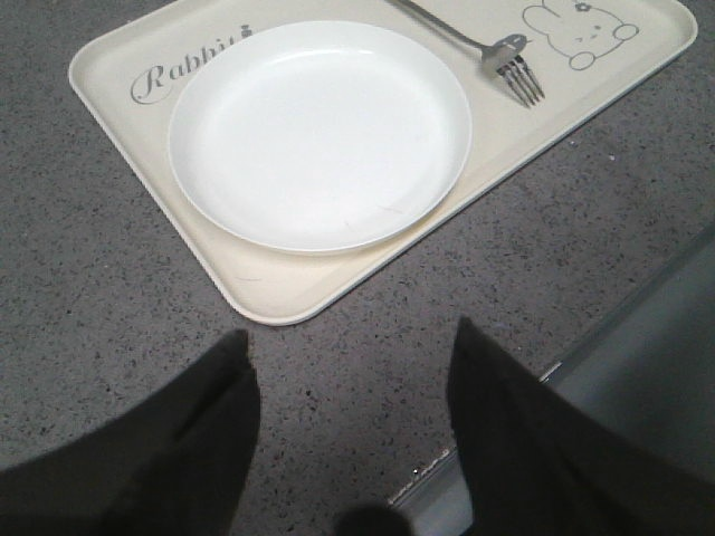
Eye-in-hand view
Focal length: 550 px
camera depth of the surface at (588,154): 34.1 centimetres.
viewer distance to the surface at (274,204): 32.5 centimetres.
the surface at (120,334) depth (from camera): 29.0 centimetres.
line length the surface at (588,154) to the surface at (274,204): 19.5 centimetres.
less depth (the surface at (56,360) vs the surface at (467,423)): The surface at (467,423).
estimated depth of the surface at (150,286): 30.4 centimetres.
